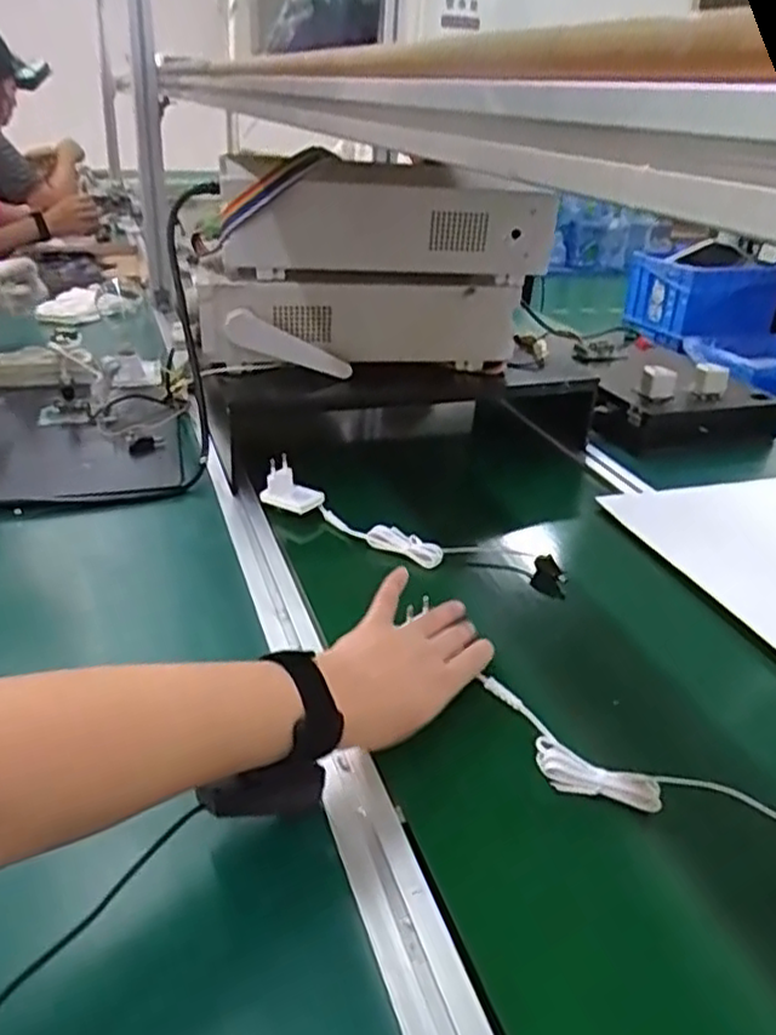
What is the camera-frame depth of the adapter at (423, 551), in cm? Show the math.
Opposite edges: (265, 478), (564, 592)
Real size across the view ≈ 31.5 cm
Size in pixels = √((564 - 265)² + (592 - 478)²) = 320 px
Focal length ≈ 760 px
Distance from the camera = focal length × real size / size in pixels = 760 × 31.5 / 320 = 74.8 cm
